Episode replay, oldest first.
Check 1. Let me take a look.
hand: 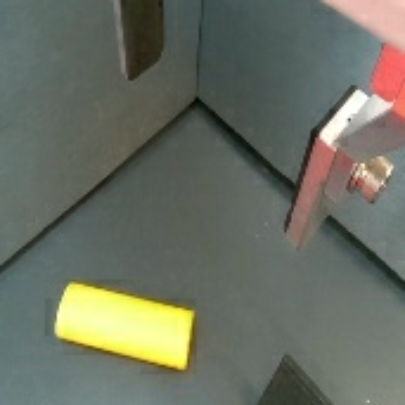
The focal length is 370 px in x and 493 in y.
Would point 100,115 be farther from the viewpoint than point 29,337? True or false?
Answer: True
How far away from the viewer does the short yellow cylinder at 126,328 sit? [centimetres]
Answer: Somewhere near 27.0 centimetres.
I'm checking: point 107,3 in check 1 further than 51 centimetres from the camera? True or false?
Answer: False
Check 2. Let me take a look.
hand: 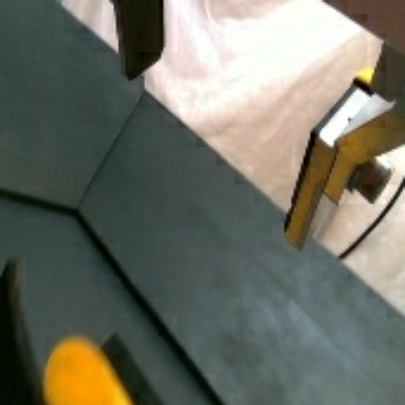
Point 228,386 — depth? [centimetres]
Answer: 35.1 centimetres or so.
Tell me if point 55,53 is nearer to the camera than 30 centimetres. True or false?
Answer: False
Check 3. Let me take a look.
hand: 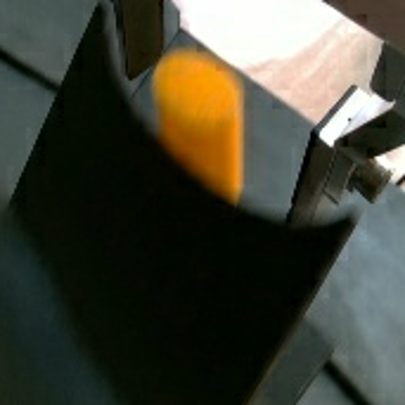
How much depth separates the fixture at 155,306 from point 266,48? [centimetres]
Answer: Around 49.0 centimetres, I think.
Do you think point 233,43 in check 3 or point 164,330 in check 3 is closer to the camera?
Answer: That's point 164,330 in check 3.
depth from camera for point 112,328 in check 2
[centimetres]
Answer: About 33.9 centimetres.
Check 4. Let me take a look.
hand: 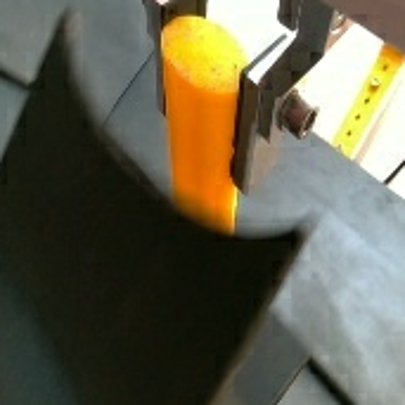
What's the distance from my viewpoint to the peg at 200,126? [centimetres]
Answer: Estimated at 11.8 centimetres.
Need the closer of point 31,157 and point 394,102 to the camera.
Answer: Looks like point 31,157.
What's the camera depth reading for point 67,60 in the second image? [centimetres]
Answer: The camera is 47.7 centimetres from point 67,60 in the second image.
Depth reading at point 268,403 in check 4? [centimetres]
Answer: 16.7 centimetres from the camera.
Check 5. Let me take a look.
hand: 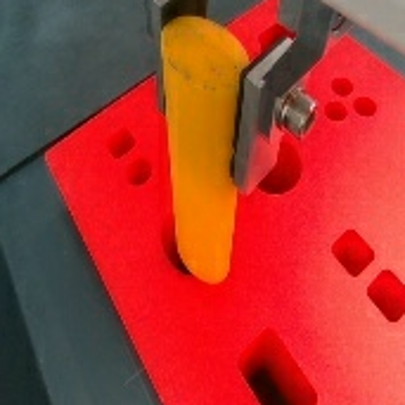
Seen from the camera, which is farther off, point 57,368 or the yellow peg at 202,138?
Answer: That would be point 57,368.
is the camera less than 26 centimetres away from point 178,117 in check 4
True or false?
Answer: True
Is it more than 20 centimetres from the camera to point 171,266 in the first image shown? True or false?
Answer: True
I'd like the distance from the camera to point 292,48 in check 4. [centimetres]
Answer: I'd estimate 10.7 centimetres.
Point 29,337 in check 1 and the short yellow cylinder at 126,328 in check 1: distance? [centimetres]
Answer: My estimate is 8.3 centimetres.
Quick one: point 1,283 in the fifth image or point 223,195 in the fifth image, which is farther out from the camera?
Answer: Point 1,283 in the fifth image lies farther out.
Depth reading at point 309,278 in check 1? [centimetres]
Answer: The depth is 32.1 centimetres.
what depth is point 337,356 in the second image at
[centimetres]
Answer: The depth is 37.4 centimetres.
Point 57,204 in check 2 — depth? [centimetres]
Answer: The camera is 44.1 centimetres from point 57,204 in check 2.
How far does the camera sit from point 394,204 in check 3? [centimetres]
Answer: Depth: 40.0 centimetres.
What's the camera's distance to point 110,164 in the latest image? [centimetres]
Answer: Approximately 24.9 centimetres.
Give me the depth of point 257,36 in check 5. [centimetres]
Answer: Roughly 29.8 centimetres.
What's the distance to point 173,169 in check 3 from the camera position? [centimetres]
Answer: Roughly 11.9 centimetres.
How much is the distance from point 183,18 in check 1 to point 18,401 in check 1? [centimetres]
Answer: I get 31.1 centimetres.
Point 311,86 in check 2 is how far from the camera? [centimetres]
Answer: 56.8 centimetres.
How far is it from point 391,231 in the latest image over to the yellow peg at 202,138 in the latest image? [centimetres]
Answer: ~14.0 centimetres
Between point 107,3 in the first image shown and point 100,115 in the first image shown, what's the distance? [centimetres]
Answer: Estimated: 8.0 centimetres.
